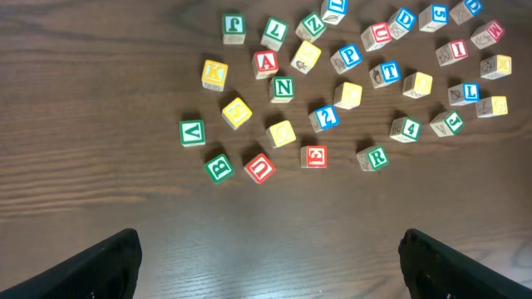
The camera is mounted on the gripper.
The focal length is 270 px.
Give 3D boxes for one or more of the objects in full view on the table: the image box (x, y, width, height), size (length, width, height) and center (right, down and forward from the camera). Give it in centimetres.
- yellow letter cube: [202, 60, 26, 31]; [3.3, 3.1, 3.1]; [-7.1, -9.9, 37.5] cm
- green letter cube: [222, 14, 24, 31]; [3.1, 2.9, 3.0]; [-4.7, -16.9, 38.5] cm
- red letter cube: [252, 50, 27, 30]; [3.5, 3.3, 3.1]; [-0.4, -12.0, 38.9] cm
- green letter cube: [269, 76, 26, 27]; [3.3, 3.2, 3.1]; [2.1, -8.4, 39.1] cm
- red letter cube: [301, 145, 27, 23]; [3.3, 2.9, 3.0]; [6.7, 1.1, 39.2] cm
- green letter cube: [260, 17, 28, 34]; [3.4, 3.1, 3.0]; [1.1, -16.6, 39.6] cm
- yellow letter cube: [291, 41, 30, 33]; [3.3, 3.1, 3.1]; [5.8, -13.5, 40.2] cm
- green letter cube: [296, 12, 31, 31]; [3.3, 3.3, 3.0]; [6.7, -17.9, 40.8] cm
- yellow letter cube: [333, 82, 29, 28]; [3.5, 3.3, 3.1]; [12.1, -8.0, 41.0] cm
- green letter cube: [357, 146, 32, 25]; [3.5, 3.3, 3.0]; [16.0, 1.4, 41.0] cm
- yellow letter cube: [402, 71, 31, 28]; [3.5, 3.4, 3.0]; [24.2, -10.2, 43.5] cm
- green letter cube: [430, 111, 34, 26]; [3.6, 3.4, 3.0]; [29.5, -4.2, 44.0] cm

